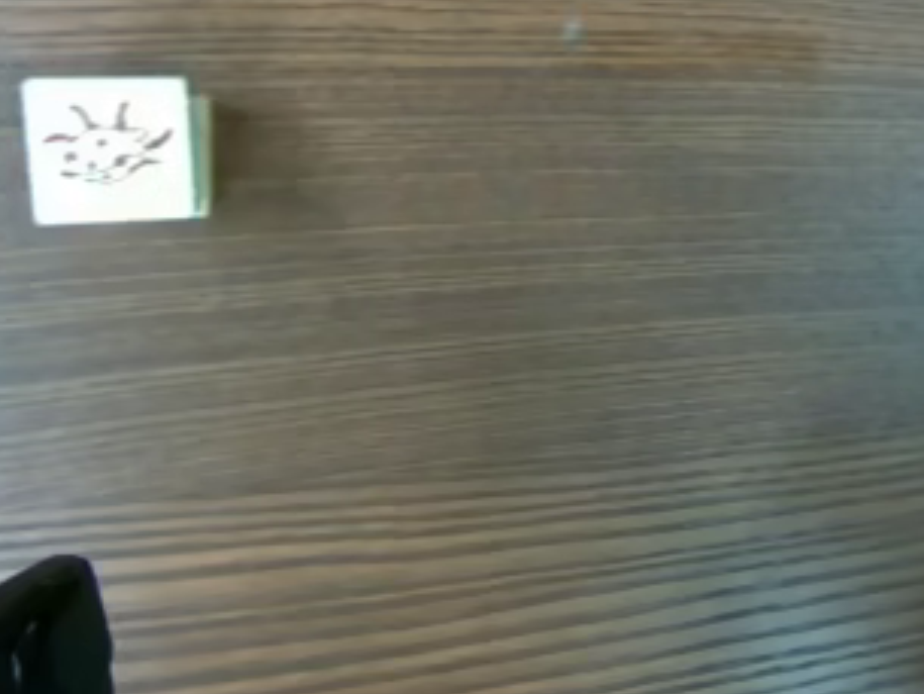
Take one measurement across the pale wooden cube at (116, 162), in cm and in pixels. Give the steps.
Actual size ≈ 2.9 cm
Edges: (115, 81), (118, 223)
Size in pixels = √((118 − 115)² + (223 − 81)²) = 142 px
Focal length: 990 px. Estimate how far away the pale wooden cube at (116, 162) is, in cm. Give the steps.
Distance from the camera = focal length × actual size / size in pixels = 990 × 2.9 / 142 = 20.2 cm
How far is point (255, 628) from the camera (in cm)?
27.9
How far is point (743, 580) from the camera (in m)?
0.329
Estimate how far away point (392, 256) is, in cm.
28.0
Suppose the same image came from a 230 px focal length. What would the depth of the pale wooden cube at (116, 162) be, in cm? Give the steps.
Distance from the camera = focal length × actual size / size in pixels = 230 × 2.9 / 142 = 4.7 cm
